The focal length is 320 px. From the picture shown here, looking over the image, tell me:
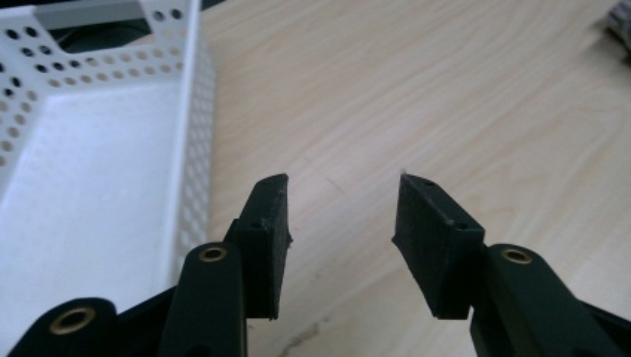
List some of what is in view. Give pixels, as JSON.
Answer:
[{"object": "basket", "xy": [195, 140]}]

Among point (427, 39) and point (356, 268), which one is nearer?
point (356, 268)

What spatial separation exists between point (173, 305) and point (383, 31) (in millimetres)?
335

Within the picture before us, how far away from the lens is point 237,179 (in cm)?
24.0

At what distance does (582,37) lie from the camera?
30.6 centimetres

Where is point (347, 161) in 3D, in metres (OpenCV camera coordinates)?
(0.024, -0.013, 0.243)

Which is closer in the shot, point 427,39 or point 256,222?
point 256,222

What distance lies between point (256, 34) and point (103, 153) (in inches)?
7.36

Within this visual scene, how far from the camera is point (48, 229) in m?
0.225

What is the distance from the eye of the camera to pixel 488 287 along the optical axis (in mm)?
67

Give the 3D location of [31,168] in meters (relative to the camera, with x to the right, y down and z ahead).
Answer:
(-0.226, -0.008, 0.256)

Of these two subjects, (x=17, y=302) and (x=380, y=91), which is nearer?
(x=17, y=302)

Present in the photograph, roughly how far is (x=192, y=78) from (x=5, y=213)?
181 mm

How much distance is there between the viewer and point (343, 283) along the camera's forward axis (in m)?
0.195

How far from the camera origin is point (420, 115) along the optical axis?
264 mm

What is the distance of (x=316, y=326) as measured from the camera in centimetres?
18.3

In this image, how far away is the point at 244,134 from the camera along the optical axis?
0.861 ft

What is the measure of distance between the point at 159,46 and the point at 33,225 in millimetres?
168
